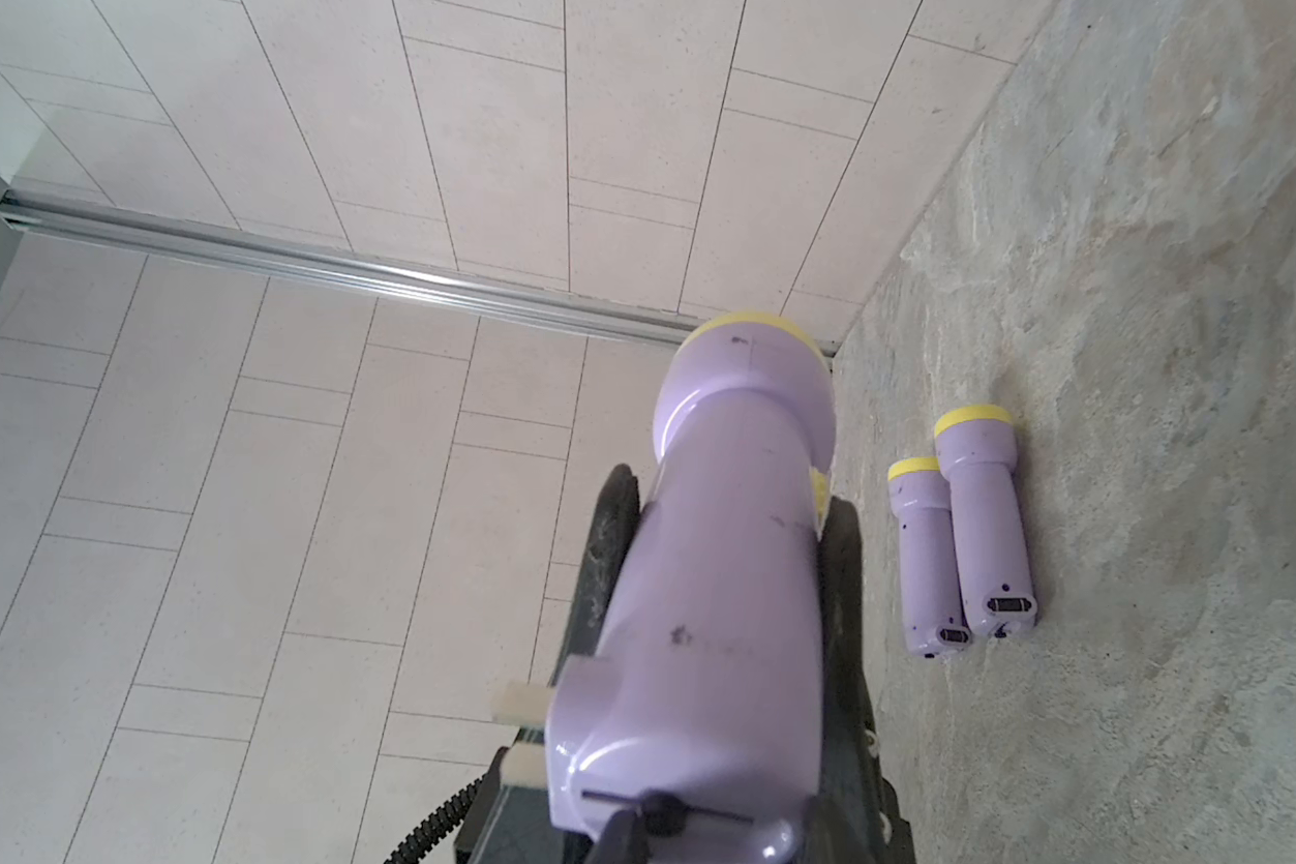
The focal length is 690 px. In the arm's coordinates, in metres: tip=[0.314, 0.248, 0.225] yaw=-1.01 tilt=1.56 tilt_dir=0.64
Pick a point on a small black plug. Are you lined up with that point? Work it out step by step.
Small black plug: at (664, 811)
Going straight down, the gripper lands at: (721, 833)
Gap right in the image ≈ 0.001 m
Gap up in the image ≈ 0.002 m
Image right, in the arm's axes = (cos(yaw), sin(yaw)) = (cos(-1.01), sin(-1.01)) = (0.532, -0.847)
Image up, in the arm's axes = (-sin(yaw), cos(yaw)) = (0.847, 0.532)
Move = gap right × image right + gap up × image up = 0.001 × (0.532, -0.847) + 0.002 × (0.847, 0.532) = (0.002, 0.000) m
Goal = tip + move = (0.314, 0.248) + (0.002, 0.000) = (0.316, 0.248) m
Length of the move = √(0.002² + 0.000²) = 0.002 m
Lined up (within 0.02 m)? 0.002 < 0.02, so yes
